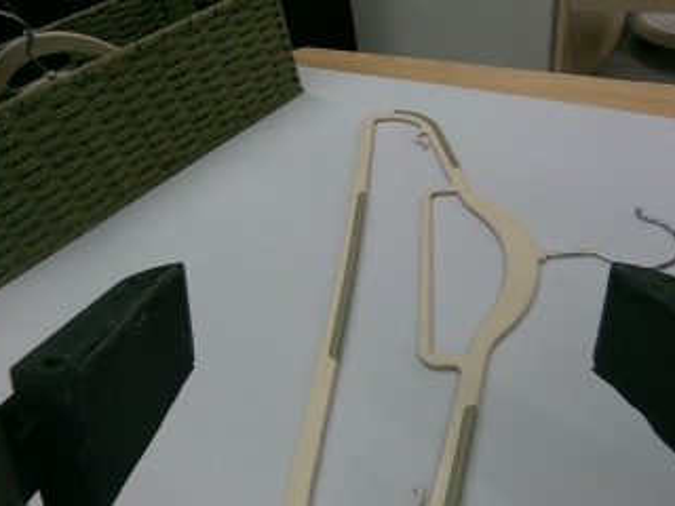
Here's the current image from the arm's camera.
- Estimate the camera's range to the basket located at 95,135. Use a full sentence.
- As far as I can tell, the basket located at 95,135 is 39.4 centimeters from the camera.
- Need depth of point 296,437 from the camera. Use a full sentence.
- In this image, the depth of point 296,437 is roughly 22.8 centimeters.
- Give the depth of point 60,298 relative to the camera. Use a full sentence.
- From the viewpoint of this photo, point 60,298 is 35.6 centimeters away.
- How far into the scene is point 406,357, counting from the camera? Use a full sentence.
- Measured from the camera, point 406,357 is 24.6 centimeters away.
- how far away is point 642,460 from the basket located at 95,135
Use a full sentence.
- The vector from the basket located at 95,135 to point 642,460 has a length of 43.3 centimeters.
